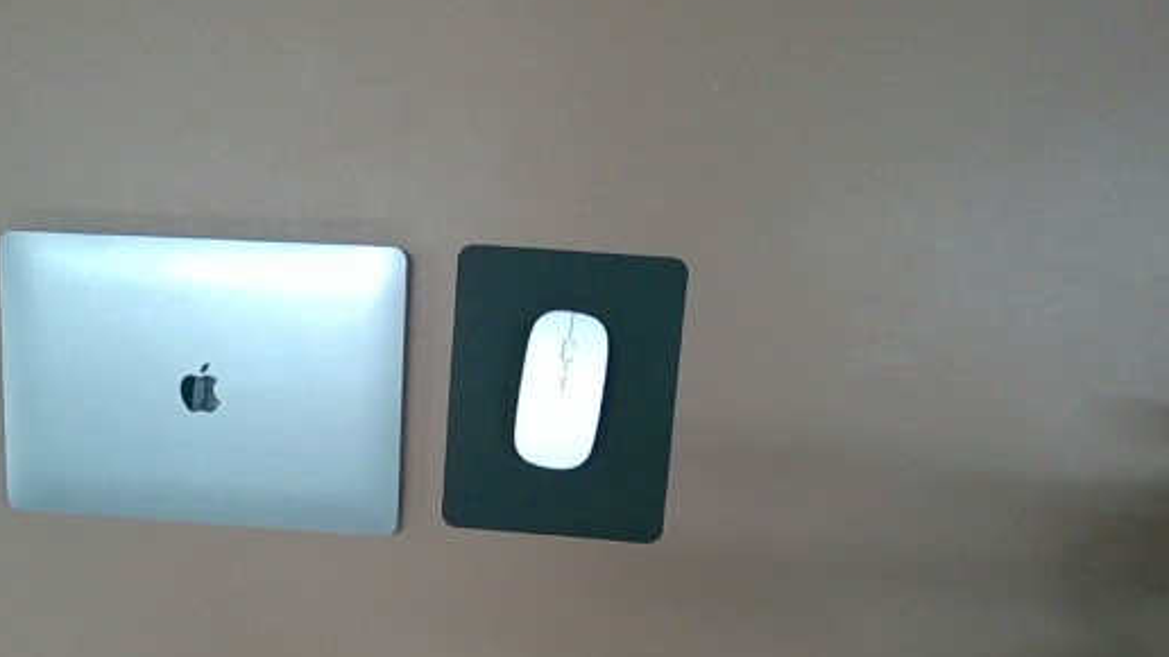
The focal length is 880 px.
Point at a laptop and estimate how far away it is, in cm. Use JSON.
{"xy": [198, 381], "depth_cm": 65.0}
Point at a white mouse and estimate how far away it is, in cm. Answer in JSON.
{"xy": [565, 365], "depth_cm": 62.1}
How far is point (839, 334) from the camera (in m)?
0.625
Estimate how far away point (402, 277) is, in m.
0.628
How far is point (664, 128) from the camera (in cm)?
61.2
